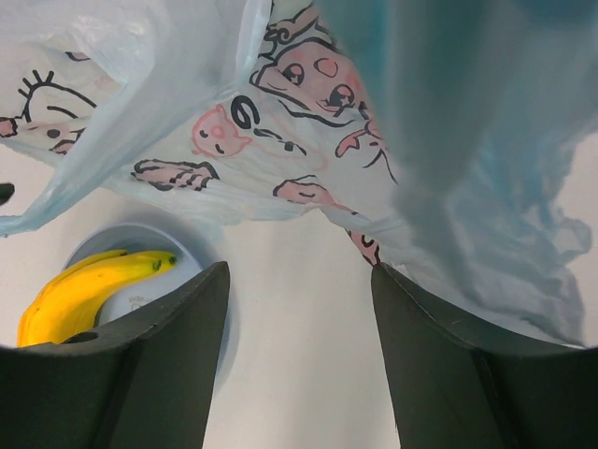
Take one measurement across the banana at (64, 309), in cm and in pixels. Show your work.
Real span ~ 12.7 cm
Edge pixels: (18, 343), (142, 252)
Span in pixels = sqrt((142 - 18)**2 + (343 - 252)**2) = 154 px
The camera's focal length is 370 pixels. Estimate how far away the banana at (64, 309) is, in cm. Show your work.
Distance from the camera = focal length * real span / span in pixels = 370 * 12.7 / 154 = 30.5 cm
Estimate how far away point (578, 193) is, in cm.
25.5
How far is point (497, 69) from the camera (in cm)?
26.7
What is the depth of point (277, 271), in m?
0.323
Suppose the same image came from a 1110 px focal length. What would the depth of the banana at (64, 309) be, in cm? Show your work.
Distance from the camera = focal length * real span / span in pixels = 1110 * 12.7 / 154 = 91.5 cm
